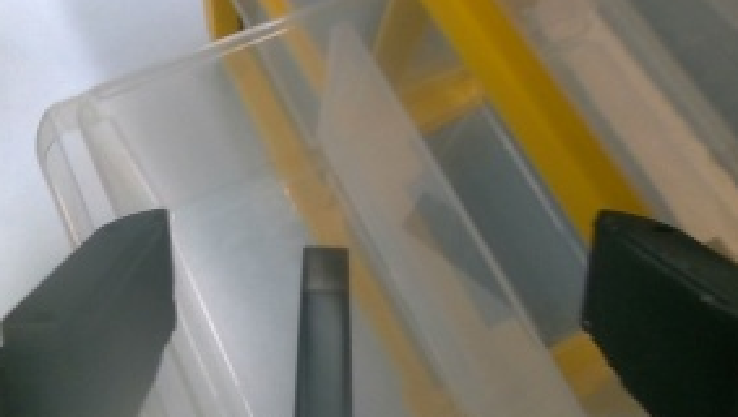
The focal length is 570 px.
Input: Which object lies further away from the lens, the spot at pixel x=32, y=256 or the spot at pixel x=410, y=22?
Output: the spot at pixel x=32, y=256
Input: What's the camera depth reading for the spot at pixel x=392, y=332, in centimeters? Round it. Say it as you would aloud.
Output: twenty-nine centimetres
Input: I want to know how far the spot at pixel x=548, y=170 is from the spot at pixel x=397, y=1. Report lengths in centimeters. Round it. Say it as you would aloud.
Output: six centimetres
